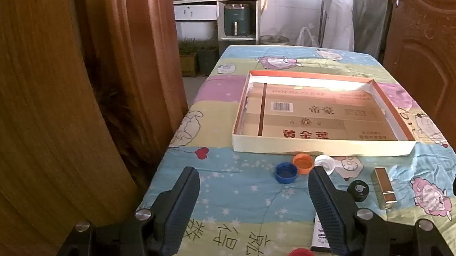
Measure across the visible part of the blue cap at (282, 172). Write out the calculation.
Physical size ≈ 3.1 cm
Endpoints: (274, 172), (297, 172)
Apparent size = 297 − 274 = 23 px
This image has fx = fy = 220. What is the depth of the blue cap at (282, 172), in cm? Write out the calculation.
Depth = focal length × physical size ÷ apparent size = 220 × 3.1 ÷ 23 = 29.7 cm
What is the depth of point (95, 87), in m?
0.242
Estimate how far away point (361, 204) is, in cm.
24.4
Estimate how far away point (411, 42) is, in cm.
82.4
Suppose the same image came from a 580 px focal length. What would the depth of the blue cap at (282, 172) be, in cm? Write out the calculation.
Depth = focal length × physical size ÷ apparent size = 580 × 3.1 ÷ 23 = 78.2 cm
